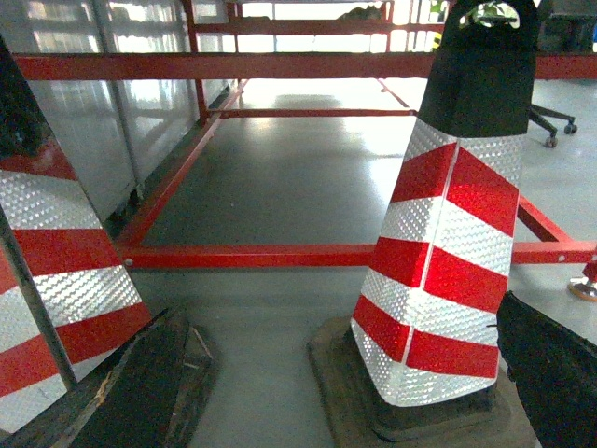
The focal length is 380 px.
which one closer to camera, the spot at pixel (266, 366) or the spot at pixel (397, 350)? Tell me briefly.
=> Pretty sure it's the spot at pixel (397, 350).
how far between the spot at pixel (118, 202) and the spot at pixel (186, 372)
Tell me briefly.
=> Estimated: 67.8 cm.
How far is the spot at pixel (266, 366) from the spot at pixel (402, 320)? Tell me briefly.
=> My estimate is 35.1 cm.
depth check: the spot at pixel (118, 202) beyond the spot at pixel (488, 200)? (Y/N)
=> Y.
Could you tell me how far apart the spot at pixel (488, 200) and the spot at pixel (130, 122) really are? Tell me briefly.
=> It comes to 113.1 cm.
